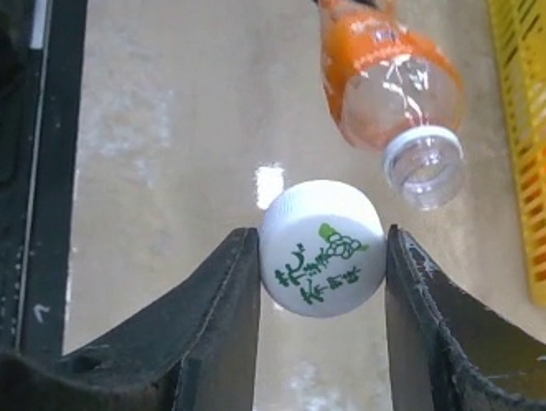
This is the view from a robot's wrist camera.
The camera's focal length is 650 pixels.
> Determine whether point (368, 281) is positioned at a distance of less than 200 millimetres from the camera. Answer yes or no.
Yes.
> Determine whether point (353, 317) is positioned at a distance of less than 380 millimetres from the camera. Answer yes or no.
No.
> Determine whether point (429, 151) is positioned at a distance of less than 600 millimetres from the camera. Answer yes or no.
Yes.
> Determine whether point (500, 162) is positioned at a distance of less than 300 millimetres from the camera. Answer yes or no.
No.
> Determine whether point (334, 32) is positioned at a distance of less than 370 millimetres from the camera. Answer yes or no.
Yes.
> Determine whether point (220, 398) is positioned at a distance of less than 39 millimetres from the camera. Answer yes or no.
No.
